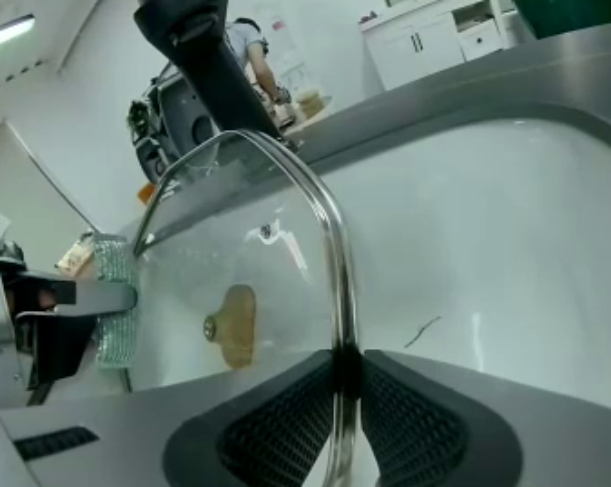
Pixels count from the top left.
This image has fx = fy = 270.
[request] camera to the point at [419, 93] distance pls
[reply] Estimated at 174 millimeters.
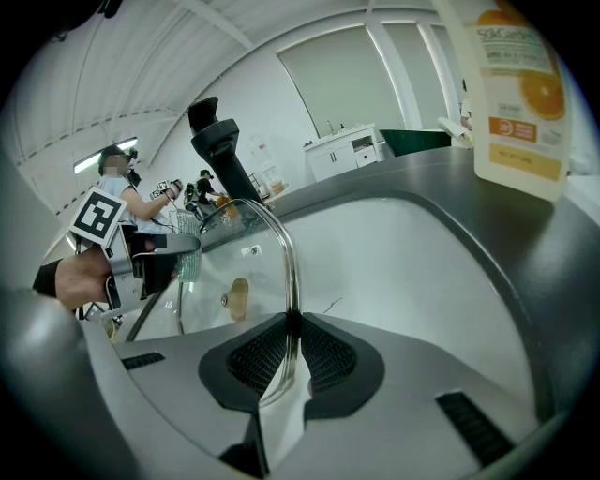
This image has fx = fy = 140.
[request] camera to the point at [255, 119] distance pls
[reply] Estimated at 1823 millimeters.
